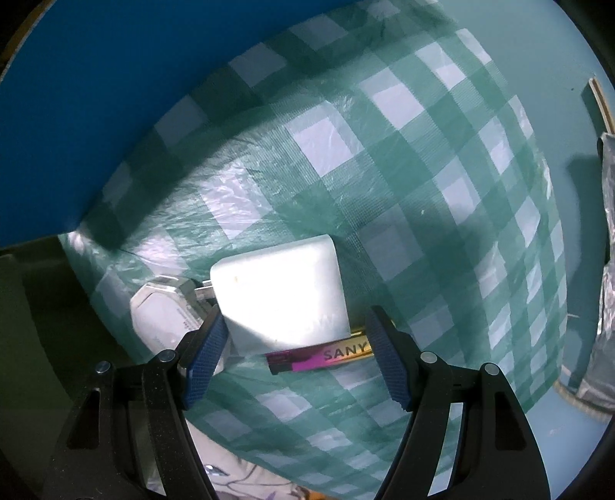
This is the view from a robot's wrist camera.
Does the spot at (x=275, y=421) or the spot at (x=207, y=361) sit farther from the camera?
the spot at (x=275, y=421)

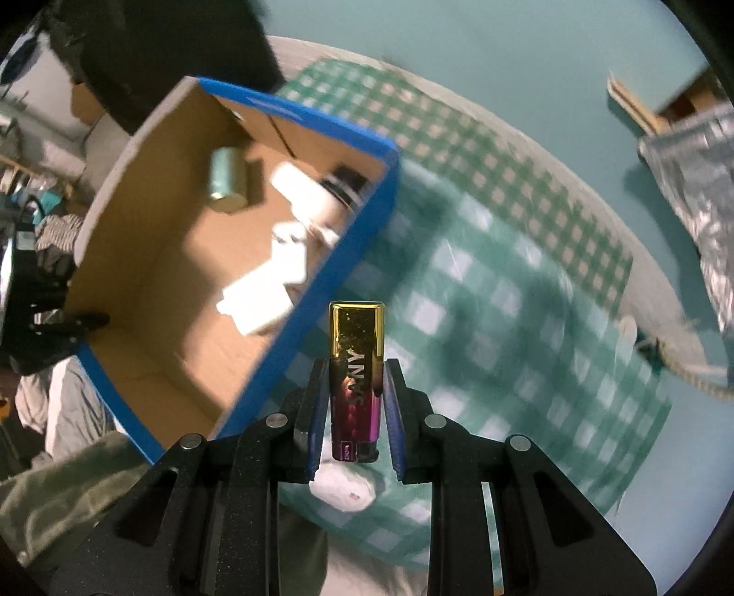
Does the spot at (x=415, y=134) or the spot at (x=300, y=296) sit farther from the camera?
the spot at (x=415, y=134)

